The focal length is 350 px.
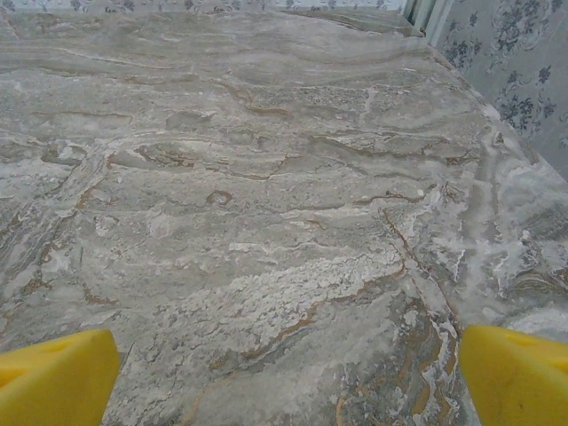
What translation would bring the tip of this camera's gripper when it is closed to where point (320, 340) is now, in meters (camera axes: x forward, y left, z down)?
(0.061, -0.015, 0.021)

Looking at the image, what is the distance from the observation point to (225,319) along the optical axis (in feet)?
0.516

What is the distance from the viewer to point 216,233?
187 mm

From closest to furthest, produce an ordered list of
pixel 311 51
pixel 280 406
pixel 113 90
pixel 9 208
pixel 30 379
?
pixel 30 379 < pixel 280 406 < pixel 9 208 < pixel 113 90 < pixel 311 51

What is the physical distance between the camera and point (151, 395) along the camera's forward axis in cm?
13.6

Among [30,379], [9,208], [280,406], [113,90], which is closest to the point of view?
[30,379]

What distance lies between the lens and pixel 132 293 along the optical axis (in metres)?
0.162

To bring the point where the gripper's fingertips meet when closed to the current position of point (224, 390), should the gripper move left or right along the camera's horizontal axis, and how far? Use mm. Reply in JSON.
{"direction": "left", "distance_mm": 25}

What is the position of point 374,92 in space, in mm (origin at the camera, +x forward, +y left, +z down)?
(287, -74, -100)

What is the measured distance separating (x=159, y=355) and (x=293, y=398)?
5.9 cm

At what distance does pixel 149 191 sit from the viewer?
20.2 cm

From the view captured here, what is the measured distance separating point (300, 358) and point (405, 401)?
46mm

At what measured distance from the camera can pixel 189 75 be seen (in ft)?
0.928

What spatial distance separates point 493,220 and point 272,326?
148 mm

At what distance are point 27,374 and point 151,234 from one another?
0.386 feet

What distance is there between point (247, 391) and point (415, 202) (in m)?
0.143

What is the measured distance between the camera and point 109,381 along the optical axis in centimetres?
9.1

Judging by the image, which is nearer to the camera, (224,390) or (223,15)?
(224,390)

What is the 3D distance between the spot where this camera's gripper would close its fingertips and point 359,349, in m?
0.072

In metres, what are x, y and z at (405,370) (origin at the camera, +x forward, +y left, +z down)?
(0.149, -0.052, 0.068)

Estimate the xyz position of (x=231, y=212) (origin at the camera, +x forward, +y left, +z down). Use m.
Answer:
(0.196, 0.031, 0.000)

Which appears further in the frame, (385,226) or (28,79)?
(28,79)

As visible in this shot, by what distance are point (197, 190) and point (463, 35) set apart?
1.210 ft

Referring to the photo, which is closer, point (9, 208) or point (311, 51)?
point (9, 208)

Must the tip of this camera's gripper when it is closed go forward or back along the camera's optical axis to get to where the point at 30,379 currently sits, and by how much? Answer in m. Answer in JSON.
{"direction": "back", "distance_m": 0.027}

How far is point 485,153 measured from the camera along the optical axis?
0.813 ft

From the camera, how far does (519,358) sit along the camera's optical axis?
0.234ft
